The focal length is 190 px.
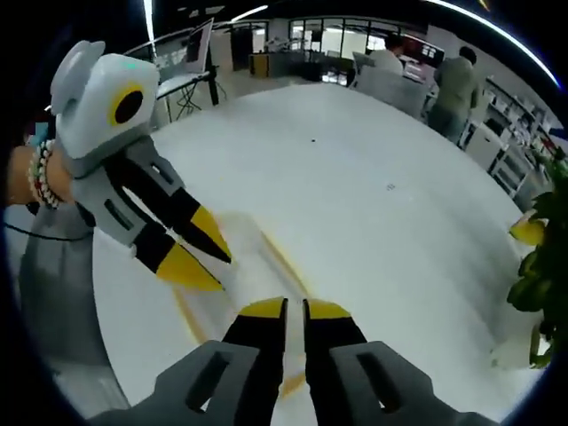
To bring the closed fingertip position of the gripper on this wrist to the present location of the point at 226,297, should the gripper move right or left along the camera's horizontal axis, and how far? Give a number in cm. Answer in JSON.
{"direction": "left", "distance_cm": 9.2}

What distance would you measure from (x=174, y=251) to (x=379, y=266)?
0.24 metres

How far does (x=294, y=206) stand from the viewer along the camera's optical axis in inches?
11.85

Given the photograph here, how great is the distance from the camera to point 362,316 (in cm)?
19.6

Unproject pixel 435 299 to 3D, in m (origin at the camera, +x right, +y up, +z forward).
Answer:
(0.213, -0.123, 0.198)

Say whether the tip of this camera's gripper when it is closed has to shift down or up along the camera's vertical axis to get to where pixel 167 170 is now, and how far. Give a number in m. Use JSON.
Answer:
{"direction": "up", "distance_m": 0.092}

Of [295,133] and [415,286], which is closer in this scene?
[415,286]

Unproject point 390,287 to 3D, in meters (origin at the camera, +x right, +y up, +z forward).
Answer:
(0.135, -0.097, 0.217)

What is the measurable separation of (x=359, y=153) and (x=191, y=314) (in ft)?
1.46

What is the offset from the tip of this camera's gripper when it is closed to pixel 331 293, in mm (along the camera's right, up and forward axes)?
(38, -41, 89)

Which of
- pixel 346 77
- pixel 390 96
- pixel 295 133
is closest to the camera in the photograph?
pixel 295 133

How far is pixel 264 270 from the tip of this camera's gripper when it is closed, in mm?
119

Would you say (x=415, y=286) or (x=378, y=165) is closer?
(x=415, y=286)

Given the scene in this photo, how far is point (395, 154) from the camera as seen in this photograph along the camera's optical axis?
413mm

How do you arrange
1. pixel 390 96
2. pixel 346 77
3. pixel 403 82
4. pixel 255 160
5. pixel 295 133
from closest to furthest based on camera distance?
pixel 255 160 < pixel 295 133 < pixel 403 82 < pixel 390 96 < pixel 346 77

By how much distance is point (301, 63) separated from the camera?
3.94 meters

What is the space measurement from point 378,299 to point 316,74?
5.40m

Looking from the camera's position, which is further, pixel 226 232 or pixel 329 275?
pixel 226 232

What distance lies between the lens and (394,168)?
376 millimetres

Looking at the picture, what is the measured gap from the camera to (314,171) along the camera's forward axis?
354 millimetres

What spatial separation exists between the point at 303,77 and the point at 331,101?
4717mm

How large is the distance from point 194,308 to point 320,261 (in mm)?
179

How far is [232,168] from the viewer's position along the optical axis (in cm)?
36.1

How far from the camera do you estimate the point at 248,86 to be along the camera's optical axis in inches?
135.23

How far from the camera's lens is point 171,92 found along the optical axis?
1.549 ft

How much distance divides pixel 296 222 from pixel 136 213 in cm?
21.9

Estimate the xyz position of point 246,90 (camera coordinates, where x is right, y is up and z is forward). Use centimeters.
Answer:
(-95.5, 266.3, 324.8)
